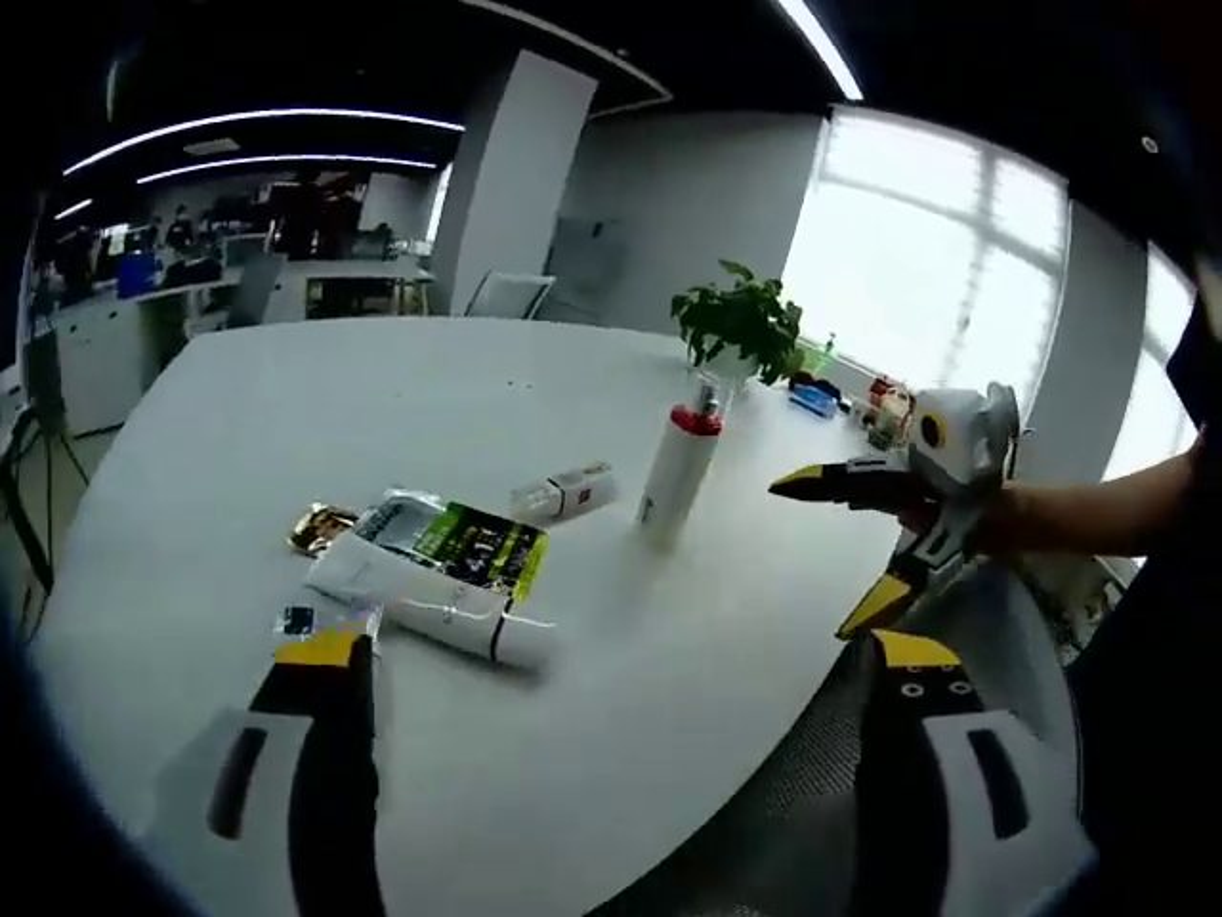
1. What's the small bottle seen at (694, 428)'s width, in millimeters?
44 millimeters
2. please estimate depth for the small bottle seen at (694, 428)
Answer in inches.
Estimated at 12.9 inches.
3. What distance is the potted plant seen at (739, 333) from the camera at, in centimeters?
That's 94.8 centimeters.
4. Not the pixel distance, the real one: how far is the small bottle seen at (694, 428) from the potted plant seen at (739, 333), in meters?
0.726 meters or so.
